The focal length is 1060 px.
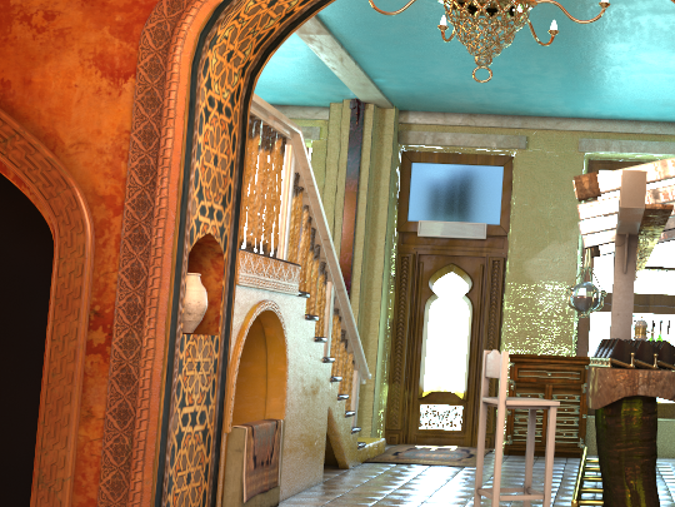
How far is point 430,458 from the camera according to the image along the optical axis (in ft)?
41.5

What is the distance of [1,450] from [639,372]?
429cm

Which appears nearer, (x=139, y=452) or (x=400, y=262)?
(x=139, y=452)

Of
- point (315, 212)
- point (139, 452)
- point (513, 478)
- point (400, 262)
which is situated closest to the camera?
point (139, 452)

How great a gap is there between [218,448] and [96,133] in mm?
2276

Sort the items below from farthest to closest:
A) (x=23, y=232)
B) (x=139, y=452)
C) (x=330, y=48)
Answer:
(x=330, y=48) > (x=23, y=232) > (x=139, y=452)

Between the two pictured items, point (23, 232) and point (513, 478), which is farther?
point (513, 478)

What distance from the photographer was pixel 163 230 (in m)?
6.74

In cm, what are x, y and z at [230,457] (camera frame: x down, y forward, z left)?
(146, 803, 70)

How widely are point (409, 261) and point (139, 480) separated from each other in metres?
8.22

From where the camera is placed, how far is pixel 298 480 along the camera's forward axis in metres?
9.69

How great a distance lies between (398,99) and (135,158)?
739 cm

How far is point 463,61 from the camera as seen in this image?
11.7 m

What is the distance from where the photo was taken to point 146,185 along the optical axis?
22.5ft

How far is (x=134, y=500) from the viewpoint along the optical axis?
6.61m

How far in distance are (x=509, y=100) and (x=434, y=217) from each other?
79.4 inches

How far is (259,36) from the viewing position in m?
7.64

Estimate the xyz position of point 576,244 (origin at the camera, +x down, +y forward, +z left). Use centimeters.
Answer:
(-12, 1385, -311)

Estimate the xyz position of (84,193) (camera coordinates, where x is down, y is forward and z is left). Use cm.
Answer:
(-35, 697, 146)

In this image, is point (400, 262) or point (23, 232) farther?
point (400, 262)

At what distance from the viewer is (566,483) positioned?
34.5 ft

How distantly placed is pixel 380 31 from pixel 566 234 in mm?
4371

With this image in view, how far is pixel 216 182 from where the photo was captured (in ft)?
24.4
